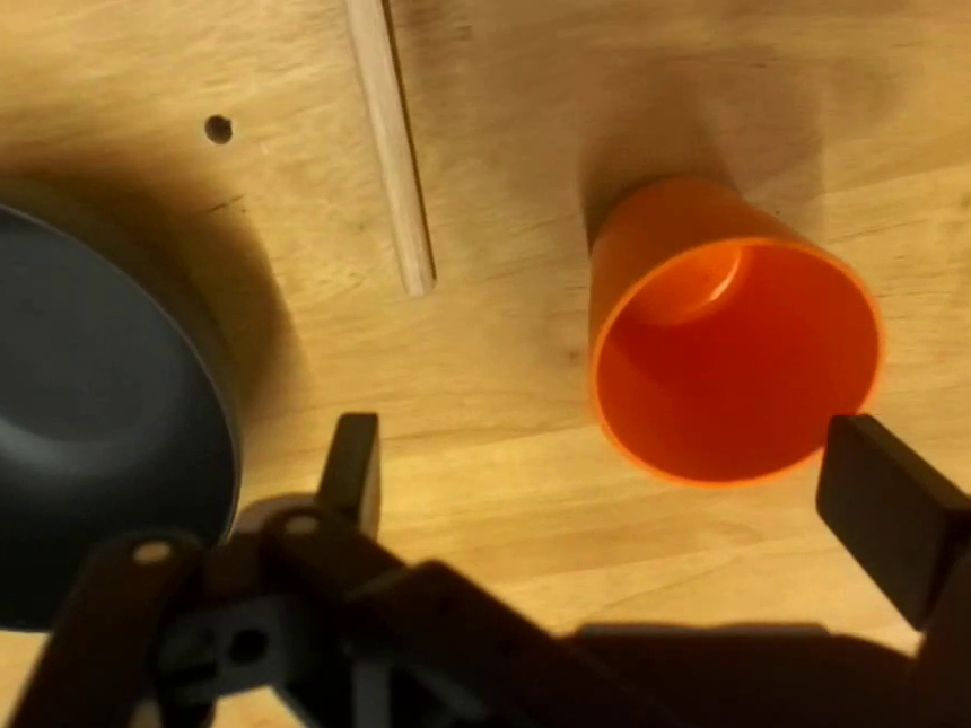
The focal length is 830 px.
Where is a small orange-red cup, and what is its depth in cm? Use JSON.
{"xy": [743, 364], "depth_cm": 26.8}
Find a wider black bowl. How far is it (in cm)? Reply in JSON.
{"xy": [53, 330], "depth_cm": 31.8}
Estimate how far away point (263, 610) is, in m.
0.112
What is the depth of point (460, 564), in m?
0.376
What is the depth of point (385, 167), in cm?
27.2
